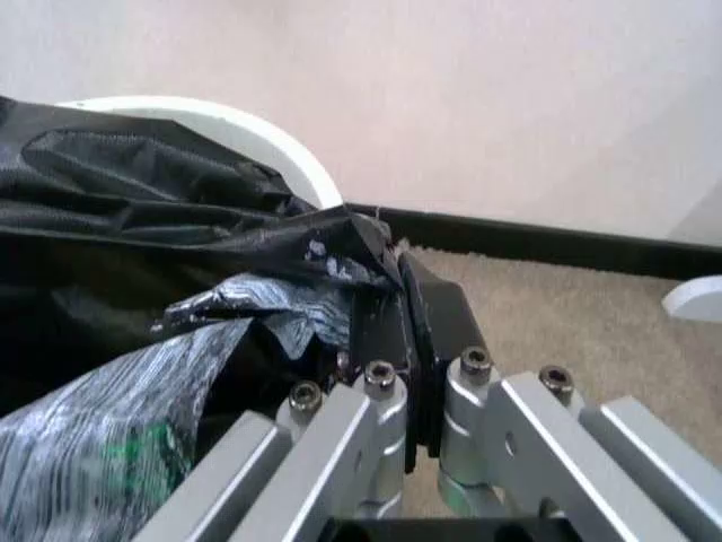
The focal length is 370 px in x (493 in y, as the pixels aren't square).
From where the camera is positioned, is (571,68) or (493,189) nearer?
(571,68)

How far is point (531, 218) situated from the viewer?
1.839ft

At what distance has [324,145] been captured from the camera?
0.54 meters

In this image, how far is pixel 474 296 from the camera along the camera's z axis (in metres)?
0.55

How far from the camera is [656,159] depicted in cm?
49.8

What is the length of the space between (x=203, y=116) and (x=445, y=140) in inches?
14.12

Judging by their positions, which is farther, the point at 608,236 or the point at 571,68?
the point at 608,236

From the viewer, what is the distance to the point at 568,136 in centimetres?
49.4

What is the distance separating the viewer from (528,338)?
49.9 cm

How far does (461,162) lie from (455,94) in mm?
76

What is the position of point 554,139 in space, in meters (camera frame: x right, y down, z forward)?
(0.269, -0.139, 0.498)

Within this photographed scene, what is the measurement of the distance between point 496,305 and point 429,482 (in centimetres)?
23.8

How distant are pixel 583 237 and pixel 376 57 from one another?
380mm

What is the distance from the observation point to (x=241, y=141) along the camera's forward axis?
0.24 m

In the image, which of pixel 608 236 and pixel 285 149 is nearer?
pixel 285 149

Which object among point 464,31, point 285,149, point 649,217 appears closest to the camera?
point 285,149

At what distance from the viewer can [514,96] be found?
1.557 feet

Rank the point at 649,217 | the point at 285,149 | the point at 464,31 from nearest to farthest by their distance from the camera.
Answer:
1. the point at 285,149
2. the point at 464,31
3. the point at 649,217

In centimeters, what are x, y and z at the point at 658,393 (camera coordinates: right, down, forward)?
(37.8, 11.2, 45.5)

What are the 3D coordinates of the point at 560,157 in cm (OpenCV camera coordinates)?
(28.3, -12.3, 50.9)

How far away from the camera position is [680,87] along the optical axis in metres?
0.45

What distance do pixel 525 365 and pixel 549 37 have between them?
12.01 inches

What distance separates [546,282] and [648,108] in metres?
0.21
